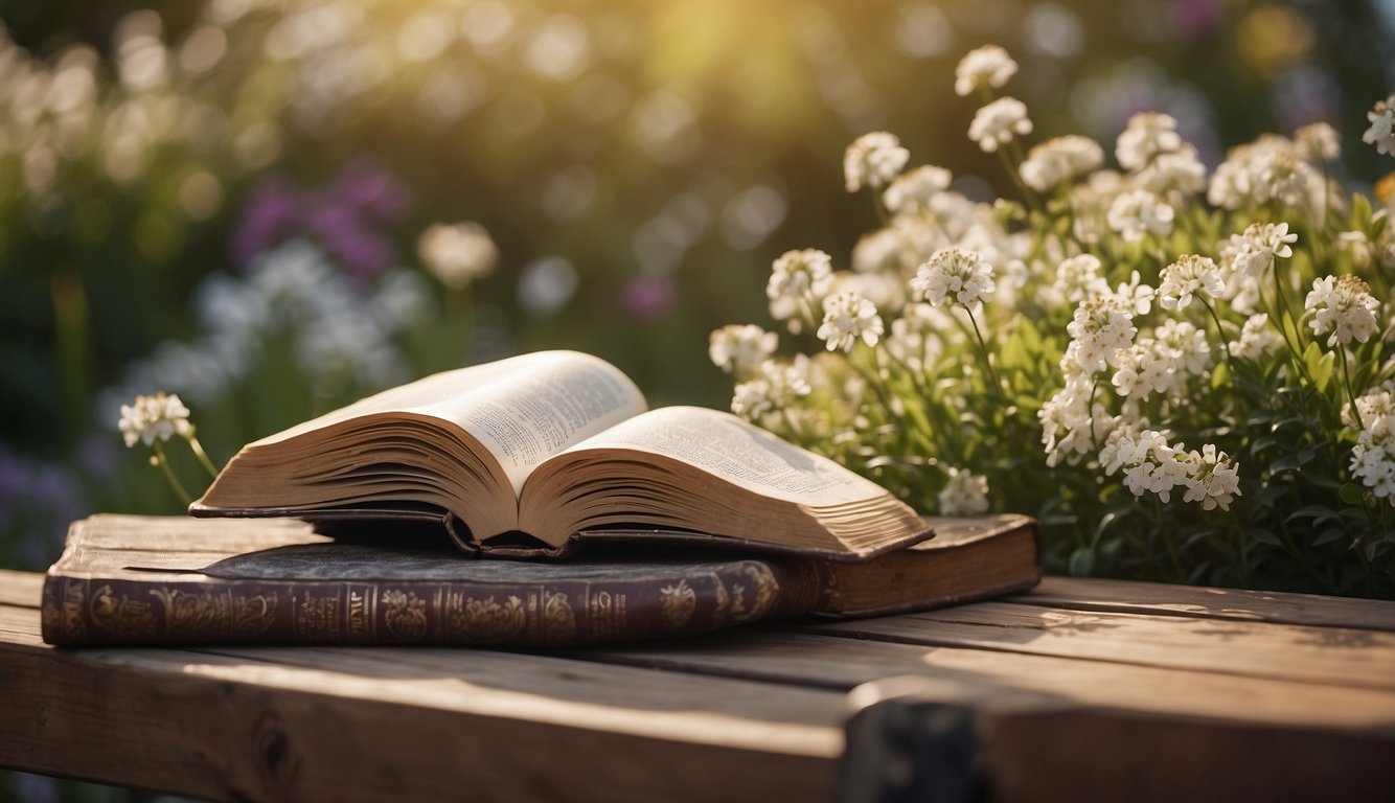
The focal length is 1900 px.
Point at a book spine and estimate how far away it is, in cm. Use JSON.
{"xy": [421, 611], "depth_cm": 52.0}
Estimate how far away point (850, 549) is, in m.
0.527
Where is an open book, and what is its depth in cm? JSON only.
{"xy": [558, 468], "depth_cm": 54.9}
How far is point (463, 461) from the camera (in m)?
0.554
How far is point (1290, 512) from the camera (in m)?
0.616
